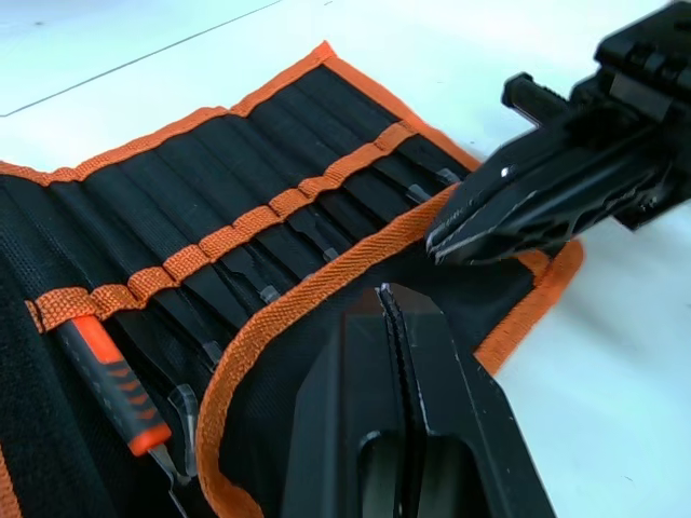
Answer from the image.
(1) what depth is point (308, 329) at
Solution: 13 centimetres
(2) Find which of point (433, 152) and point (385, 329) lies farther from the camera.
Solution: point (433, 152)
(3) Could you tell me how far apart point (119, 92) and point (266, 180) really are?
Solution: 10 centimetres
